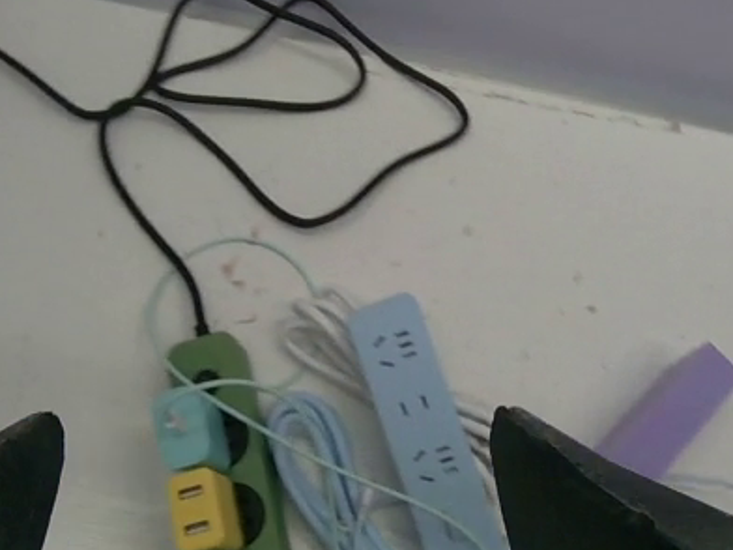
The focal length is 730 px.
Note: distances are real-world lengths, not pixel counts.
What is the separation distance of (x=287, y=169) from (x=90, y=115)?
0.15 meters

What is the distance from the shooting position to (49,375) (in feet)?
1.45

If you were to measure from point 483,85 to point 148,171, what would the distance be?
0.30 metres

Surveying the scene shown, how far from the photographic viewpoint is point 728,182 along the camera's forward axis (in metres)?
0.65

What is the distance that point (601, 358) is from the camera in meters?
0.53

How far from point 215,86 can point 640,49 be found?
1.188ft

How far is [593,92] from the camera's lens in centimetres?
67.1

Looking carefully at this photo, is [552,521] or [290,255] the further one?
[290,255]

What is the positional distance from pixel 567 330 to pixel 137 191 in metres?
0.33

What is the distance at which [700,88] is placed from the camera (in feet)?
2.21

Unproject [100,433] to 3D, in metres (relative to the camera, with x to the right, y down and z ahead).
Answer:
(-0.163, 0.097, 0.433)

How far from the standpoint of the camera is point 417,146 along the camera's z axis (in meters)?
0.59

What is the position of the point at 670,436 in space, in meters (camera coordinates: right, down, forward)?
(0.187, 0.100, 0.458)

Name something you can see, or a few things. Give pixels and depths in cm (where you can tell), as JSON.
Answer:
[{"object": "green strip", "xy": [214, 360], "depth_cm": 43.9}, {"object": "looped black cord", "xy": [253, 103]}, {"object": "pale blue power strip", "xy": [419, 431], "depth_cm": 42.0}]

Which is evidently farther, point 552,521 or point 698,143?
point 698,143

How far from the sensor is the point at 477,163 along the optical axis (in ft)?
1.96

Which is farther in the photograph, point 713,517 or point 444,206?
point 444,206

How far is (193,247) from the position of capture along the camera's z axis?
0.51 m
